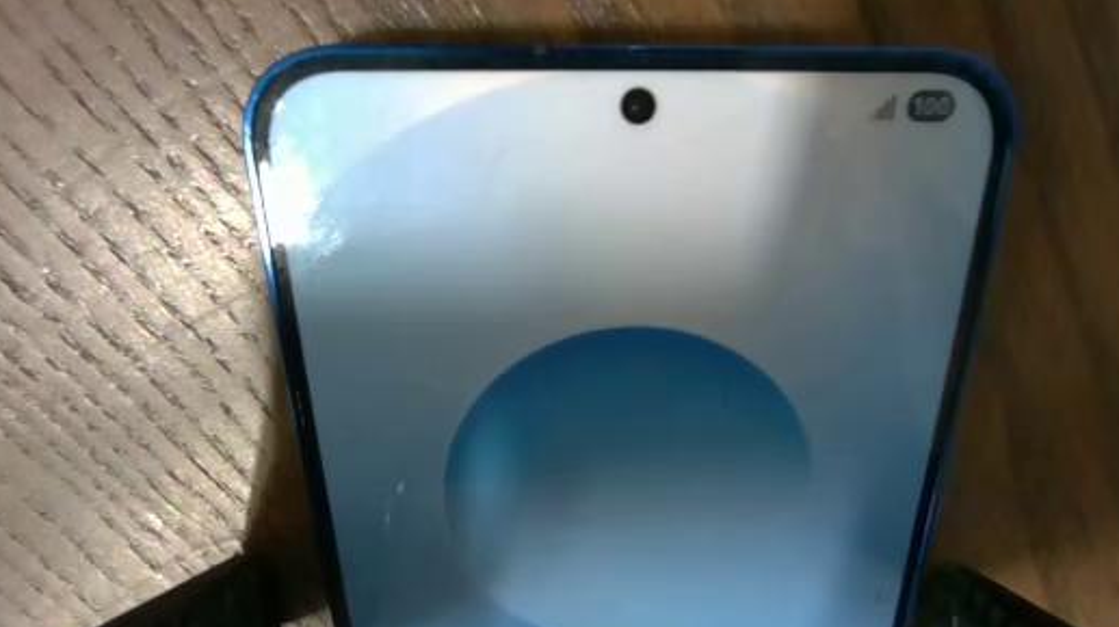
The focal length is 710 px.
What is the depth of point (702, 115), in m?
0.07
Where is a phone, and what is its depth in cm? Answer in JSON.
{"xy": [628, 251], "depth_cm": 7.8}
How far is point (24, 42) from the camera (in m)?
0.07
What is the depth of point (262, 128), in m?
0.07
